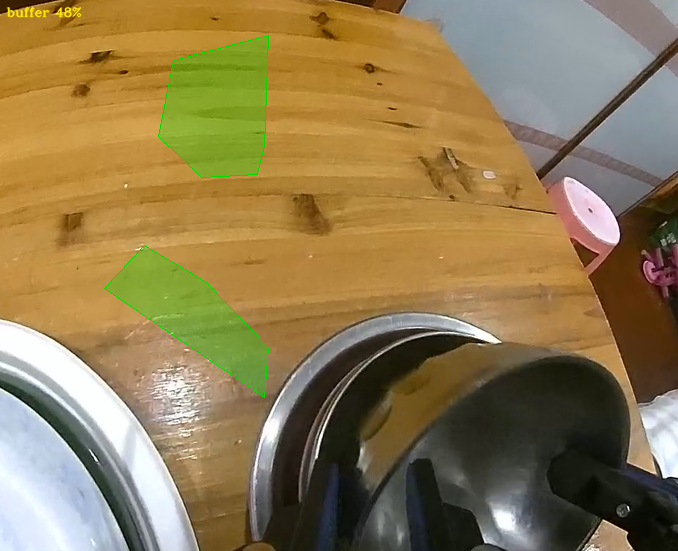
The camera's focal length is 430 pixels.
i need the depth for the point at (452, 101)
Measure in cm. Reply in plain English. The point at (452, 101) sits about 39.1 centimetres away.
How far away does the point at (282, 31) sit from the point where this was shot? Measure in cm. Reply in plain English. Around 36.6 centimetres.
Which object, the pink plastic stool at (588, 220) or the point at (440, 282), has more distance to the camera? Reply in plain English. The pink plastic stool at (588, 220) is the more distant one.
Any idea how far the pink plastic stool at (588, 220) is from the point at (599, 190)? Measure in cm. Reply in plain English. 53.9 centimetres or so.
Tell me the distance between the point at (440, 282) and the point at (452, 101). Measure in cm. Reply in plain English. About 22.6 centimetres.
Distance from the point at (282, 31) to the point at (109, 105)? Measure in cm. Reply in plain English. They're about 18.9 centimetres apart.
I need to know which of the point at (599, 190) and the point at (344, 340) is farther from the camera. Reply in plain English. I think the point at (599, 190).
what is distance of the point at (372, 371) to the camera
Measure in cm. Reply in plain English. 13.7 centimetres.
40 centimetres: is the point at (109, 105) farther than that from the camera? no
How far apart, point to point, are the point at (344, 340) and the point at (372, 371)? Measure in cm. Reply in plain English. About 2.3 centimetres, straight-line.
